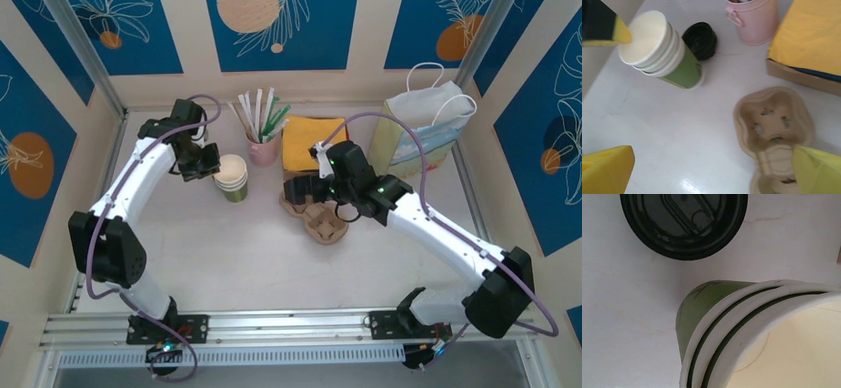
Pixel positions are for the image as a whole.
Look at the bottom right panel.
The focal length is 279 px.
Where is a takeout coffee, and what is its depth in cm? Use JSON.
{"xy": [683, 200], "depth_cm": 21.4}
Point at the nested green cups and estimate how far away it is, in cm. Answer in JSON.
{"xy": [798, 357], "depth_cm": 16.4}
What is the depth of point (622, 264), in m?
0.233
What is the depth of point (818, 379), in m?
0.150
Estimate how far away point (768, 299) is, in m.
0.102
